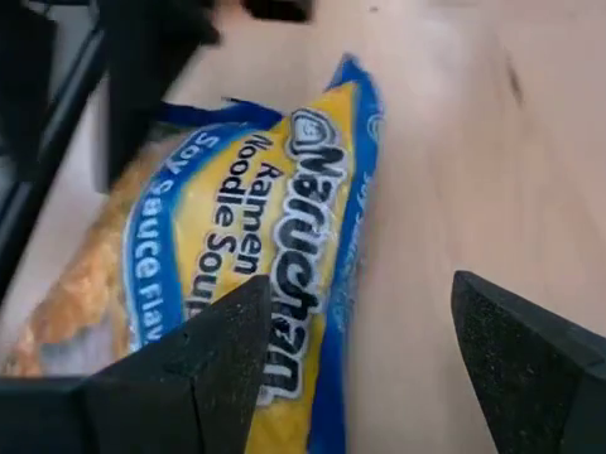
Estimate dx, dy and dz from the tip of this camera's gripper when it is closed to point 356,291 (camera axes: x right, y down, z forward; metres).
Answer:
(0.002, 0.003, 0.026)

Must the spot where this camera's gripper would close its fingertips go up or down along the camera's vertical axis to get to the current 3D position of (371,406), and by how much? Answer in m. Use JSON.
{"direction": "down", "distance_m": 0.032}

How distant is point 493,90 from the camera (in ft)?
0.548

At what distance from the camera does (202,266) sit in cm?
11.7

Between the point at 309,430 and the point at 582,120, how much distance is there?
0.143m

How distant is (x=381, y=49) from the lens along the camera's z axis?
202mm

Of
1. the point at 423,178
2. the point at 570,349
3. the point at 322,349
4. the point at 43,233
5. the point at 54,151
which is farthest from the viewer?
the point at 54,151

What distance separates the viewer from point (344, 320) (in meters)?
0.117

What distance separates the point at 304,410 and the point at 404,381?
31mm

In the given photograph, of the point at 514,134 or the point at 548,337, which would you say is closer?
the point at 548,337

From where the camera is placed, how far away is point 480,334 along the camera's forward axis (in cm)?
8.9

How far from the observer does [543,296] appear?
0.384ft

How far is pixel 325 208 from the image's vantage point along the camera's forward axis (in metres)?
0.122

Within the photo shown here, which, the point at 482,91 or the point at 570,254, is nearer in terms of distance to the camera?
the point at 570,254

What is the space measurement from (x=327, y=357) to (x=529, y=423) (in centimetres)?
5.1

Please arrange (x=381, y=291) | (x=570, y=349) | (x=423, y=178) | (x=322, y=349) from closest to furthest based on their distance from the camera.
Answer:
(x=570, y=349)
(x=322, y=349)
(x=381, y=291)
(x=423, y=178)

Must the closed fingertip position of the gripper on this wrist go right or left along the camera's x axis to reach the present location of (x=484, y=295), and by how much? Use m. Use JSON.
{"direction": "right", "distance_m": 0.024}

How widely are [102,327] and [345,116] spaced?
0.332 ft

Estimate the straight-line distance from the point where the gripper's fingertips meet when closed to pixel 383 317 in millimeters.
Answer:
24

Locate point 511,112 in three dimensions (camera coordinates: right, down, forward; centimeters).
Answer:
(8.3, -4.5, 15.8)

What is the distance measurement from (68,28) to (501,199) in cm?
32.8

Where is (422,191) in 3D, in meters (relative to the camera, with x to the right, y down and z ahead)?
(0.044, -0.013, 0.149)

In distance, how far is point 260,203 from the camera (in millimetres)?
122

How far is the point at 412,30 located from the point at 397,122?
0.213 ft

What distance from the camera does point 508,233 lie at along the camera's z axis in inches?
5.16

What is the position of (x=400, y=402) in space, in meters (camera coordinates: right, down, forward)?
(0.027, 0.049, 0.113)

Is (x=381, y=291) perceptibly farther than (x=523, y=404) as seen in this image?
Yes
